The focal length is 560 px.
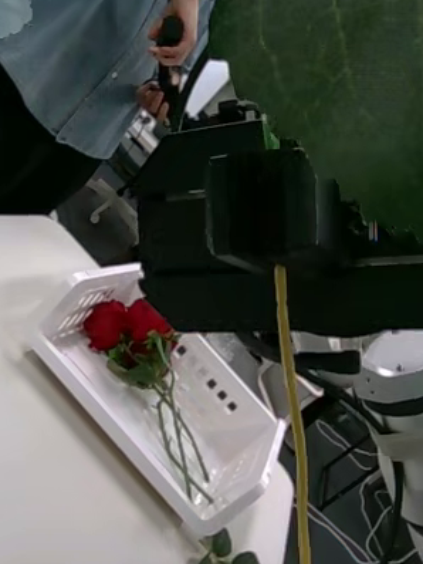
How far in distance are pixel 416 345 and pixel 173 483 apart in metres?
0.42

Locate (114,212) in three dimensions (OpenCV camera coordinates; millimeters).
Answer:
(-721, -509, 4129)

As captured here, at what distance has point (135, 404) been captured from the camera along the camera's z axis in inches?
31.90

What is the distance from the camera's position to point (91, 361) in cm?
80.6

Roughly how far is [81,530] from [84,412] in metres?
0.18

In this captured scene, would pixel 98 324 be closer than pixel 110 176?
Yes

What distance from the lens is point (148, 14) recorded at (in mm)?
1230

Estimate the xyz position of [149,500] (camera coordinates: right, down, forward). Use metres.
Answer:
(-0.078, 0.277, 0.683)

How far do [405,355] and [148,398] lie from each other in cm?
56.2

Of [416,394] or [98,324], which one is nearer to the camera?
[416,394]

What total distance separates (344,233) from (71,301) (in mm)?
636

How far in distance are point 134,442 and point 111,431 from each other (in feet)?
0.10

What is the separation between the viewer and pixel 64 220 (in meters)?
3.39

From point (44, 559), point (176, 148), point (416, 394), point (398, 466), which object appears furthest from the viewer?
point (44, 559)

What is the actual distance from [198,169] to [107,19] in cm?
115.0

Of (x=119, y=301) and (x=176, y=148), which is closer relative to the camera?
(x=176, y=148)

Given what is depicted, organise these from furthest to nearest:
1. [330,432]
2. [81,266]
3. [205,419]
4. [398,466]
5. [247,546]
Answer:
[330,432] > [81,266] > [205,419] > [247,546] > [398,466]

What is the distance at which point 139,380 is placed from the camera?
2.733ft

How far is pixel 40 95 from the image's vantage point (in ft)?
3.98

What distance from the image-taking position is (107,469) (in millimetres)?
667

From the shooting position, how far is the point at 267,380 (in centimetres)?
199.8

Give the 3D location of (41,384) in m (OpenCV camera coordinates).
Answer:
(-0.216, 0.131, 0.694)

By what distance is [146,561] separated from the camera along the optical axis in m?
0.60
